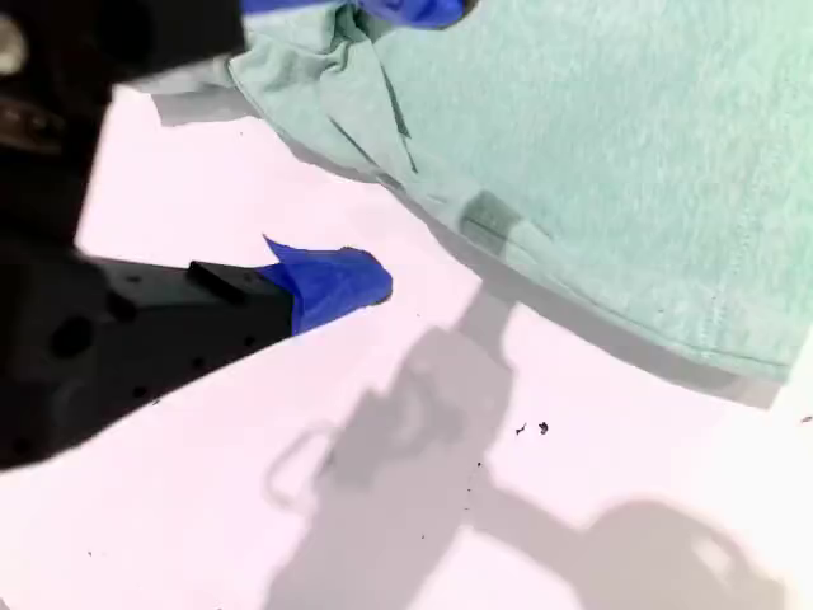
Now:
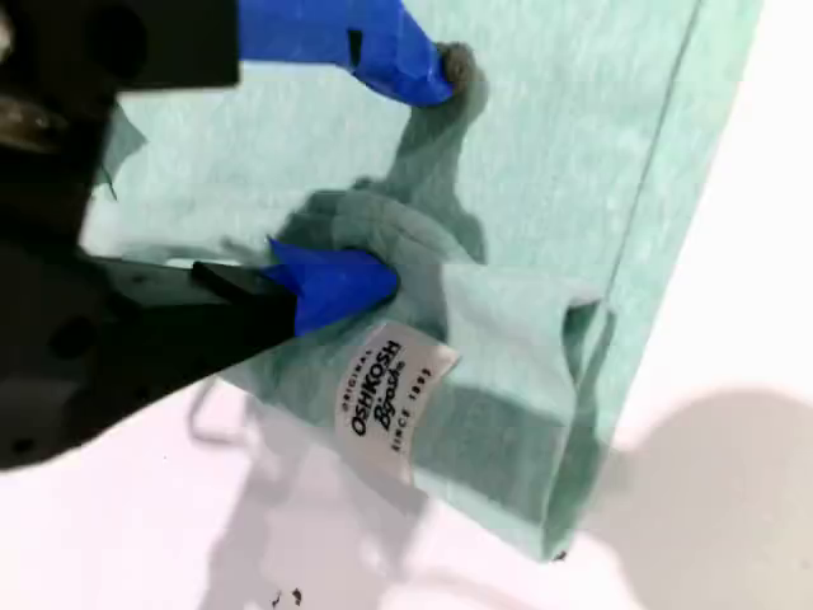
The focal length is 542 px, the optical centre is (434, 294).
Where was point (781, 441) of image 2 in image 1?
out of view
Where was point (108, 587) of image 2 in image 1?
[280, 433]
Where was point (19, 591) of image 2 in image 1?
[152, 432]
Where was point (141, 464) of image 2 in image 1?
[348, 333]
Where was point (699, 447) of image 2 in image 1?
out of view
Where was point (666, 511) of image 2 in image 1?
out of view
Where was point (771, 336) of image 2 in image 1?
out of view
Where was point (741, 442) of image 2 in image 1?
out of view
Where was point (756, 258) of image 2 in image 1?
out of view
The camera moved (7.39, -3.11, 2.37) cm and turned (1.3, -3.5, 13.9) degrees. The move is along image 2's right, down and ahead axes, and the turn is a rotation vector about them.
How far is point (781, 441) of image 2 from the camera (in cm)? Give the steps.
Same point in image 1: out of view, so can't triangulate
Depth ≈ 7.5 cm
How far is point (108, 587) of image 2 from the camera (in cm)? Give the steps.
Same point in image 1: (280, 433)
Lens distortion: too large to triangulate
Depth ≈ 17.6 cm
